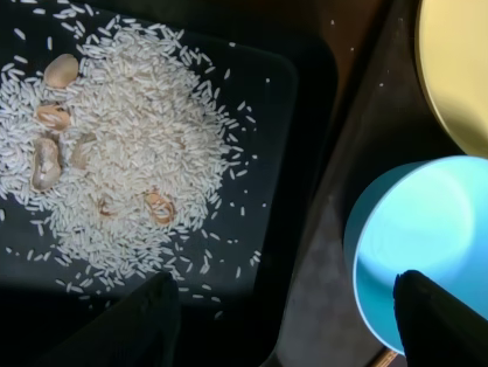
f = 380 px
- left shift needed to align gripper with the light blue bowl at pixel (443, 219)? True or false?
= False.
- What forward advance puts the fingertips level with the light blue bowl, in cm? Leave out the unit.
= 14.2
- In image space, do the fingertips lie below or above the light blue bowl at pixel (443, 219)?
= Below.
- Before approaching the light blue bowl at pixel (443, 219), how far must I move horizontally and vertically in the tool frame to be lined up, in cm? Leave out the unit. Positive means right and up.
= [10.8, -7.9]
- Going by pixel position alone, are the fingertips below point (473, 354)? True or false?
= False.
